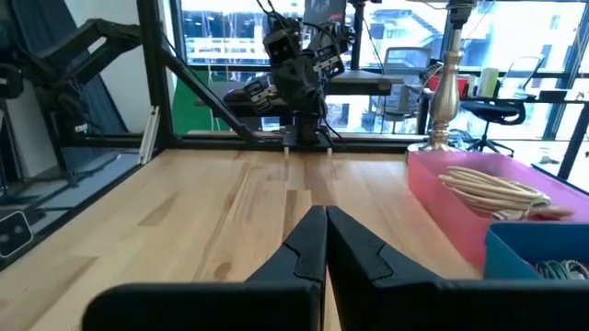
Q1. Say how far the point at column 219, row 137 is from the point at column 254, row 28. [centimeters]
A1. The distance is about 294.5 cm.

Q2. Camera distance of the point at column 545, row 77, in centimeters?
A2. 341.4 cm, roughly.

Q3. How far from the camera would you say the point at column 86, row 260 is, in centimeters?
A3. It's roughly 35.7 cm from the lens.

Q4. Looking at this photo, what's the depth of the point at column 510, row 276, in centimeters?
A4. Around 29.0 cm.

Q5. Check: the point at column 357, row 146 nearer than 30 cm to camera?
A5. no

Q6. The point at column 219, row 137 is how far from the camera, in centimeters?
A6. I'd estimate 79.2 cm.

